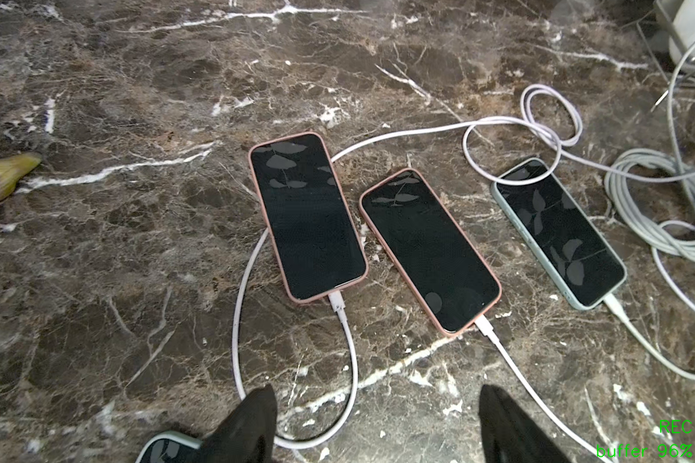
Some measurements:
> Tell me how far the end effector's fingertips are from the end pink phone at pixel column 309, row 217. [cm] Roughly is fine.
20
